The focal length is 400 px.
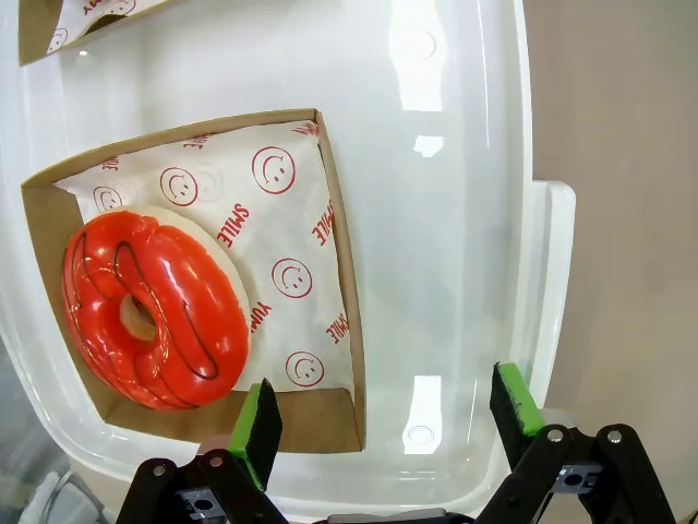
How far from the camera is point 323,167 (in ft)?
0.462

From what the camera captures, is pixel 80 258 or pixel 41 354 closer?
pixel 80 258

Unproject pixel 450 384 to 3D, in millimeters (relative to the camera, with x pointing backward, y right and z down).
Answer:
(-168, 46, 52)

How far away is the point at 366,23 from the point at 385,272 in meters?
0.094

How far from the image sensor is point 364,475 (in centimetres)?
18.8

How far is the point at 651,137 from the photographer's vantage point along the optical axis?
0.127 metres

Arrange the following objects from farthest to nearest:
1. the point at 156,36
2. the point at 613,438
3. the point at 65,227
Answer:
the point at 65,227 > the point at 156,36 > the point at 613,438

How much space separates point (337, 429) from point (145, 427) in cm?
9.6

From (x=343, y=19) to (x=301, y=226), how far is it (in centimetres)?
8.0

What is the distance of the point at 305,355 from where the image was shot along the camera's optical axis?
170 mm

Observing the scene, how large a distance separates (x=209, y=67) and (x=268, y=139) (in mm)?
39

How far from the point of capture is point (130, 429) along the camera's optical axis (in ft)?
0.545

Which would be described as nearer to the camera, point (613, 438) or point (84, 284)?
point (613, 438)

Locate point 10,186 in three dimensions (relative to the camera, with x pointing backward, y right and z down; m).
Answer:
(-0.162, -0.193, -0.047)

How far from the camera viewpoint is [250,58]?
13.1 cm

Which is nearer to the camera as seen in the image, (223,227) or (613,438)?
(613,438)

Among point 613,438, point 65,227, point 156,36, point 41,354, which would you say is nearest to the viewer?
point 613,438

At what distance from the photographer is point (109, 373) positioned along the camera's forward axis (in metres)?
0.144

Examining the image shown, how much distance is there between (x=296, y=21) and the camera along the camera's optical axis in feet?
0.408

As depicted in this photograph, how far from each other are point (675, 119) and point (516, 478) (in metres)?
0.161

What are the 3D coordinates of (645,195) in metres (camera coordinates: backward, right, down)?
(-0.136, 0.129, -0.031)

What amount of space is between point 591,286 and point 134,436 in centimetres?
27.0

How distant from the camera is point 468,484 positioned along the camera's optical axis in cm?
17.4
